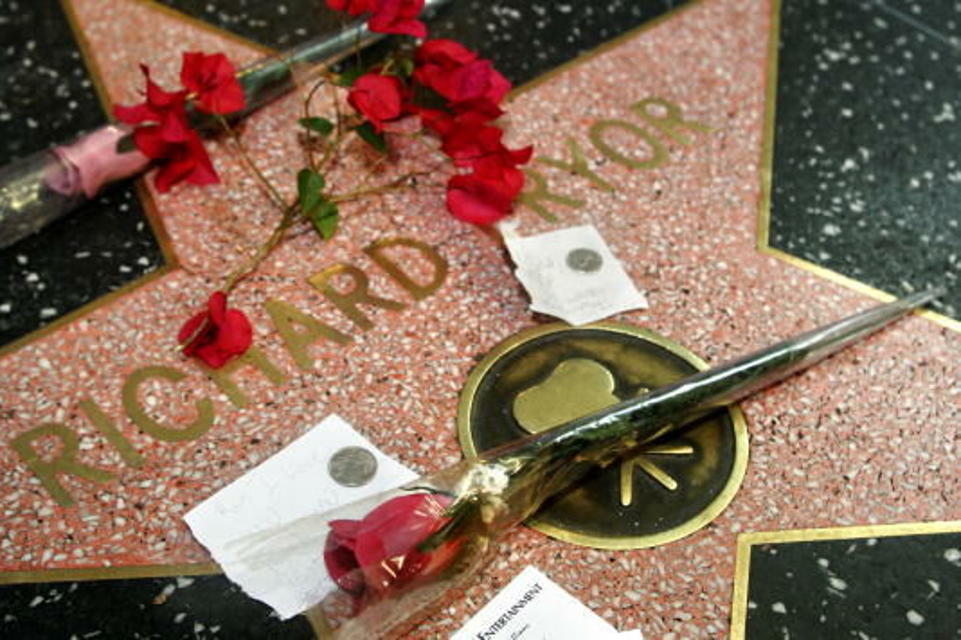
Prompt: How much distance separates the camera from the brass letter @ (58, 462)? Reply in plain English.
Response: The z-distance from the camera to the brass letter @ (58, 462) is 83.9 cm.

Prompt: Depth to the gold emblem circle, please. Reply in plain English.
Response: In camera coordinates, the gold emblem circle has a depth of 89.0 cm.

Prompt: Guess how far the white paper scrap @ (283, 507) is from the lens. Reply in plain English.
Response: Measured from the camera, the white paper scrap @ (283, 507) is 82.3 cm away.

